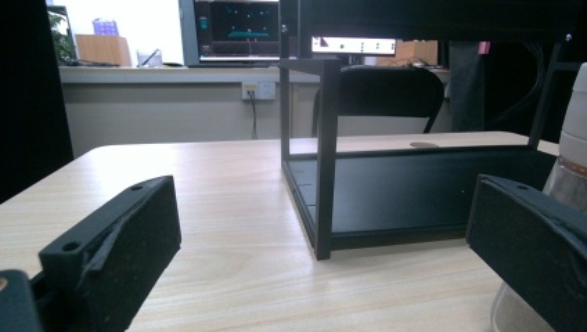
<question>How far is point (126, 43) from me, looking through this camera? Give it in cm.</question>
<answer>350.9</answer>
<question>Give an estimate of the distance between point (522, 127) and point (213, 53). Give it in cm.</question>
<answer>161.4</answer>
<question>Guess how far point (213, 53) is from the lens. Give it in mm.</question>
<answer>1748</answer>
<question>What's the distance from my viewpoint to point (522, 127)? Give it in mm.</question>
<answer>1325</answer>
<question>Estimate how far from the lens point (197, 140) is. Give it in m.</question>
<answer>1.551</answer>
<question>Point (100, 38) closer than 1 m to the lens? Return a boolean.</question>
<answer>false</answer>
